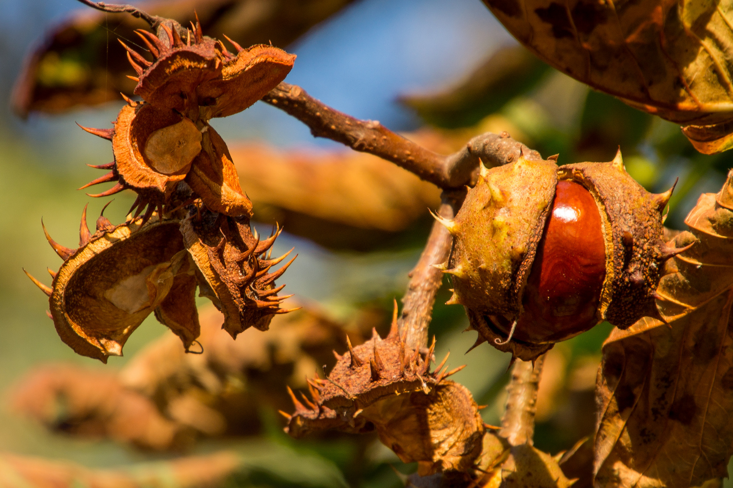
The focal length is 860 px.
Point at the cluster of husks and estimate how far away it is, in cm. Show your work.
Pixel: (172, 201)
Opposite edges: (119, 354), (216, 40)
Size in the image = sqrt((216 - 119)**2 + (354 - 40)**2) = 329 px
True size ~ 7.3 cm
Distance from the camera = focal length * true size / size in the image = 860 * 7.3 / 329 = 19.1 cm
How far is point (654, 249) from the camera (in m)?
0.20
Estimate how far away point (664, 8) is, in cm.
20.2
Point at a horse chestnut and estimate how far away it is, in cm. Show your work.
Pixel: (554, 252)
Opposite edges: (453, 280), (660, 223)
Size in the image = sqrt((660 - 453)**2 + (280 - 223)**2) = 215 px
True size ~ 4.9 cm
Distance from the camera = focal length * true size / size in the image = 860 * 4.9 / 215 = 19.6 cm
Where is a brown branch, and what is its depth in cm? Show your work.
Pixel: (394, 142)
Opposite edges: (262, 98), (539, 157)
Size in the image = sqrt((539 - 262)**2 + (157 - 98)**2) = 283 px
True size ~ 7.5 cm
Distance from the camera = focal length * true size / size in the image = 860 * 7.5 / 283 = 22.8 cm
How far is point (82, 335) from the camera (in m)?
0.20
